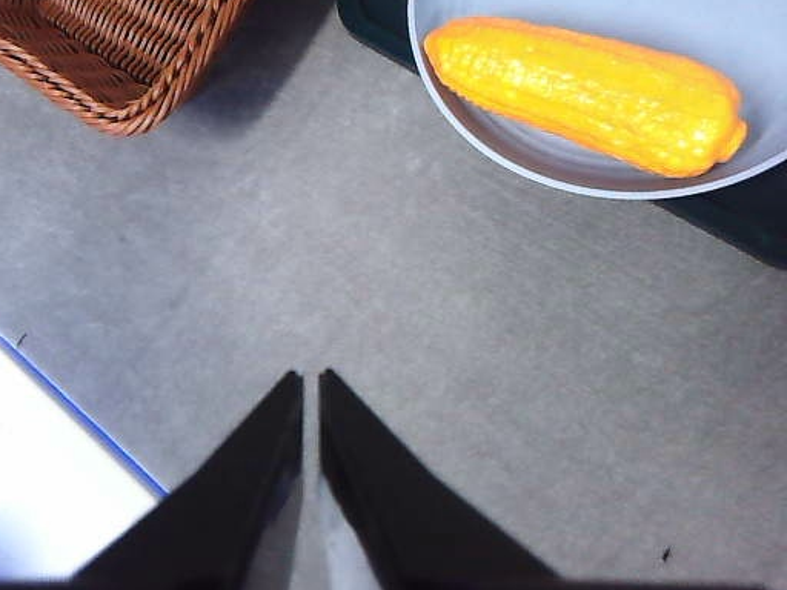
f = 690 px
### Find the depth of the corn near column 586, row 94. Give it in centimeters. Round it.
28

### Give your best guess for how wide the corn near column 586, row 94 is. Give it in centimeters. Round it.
4

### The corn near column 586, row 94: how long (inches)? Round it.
5

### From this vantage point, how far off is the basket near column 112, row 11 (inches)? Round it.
17

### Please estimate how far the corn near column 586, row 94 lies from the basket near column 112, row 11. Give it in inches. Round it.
11

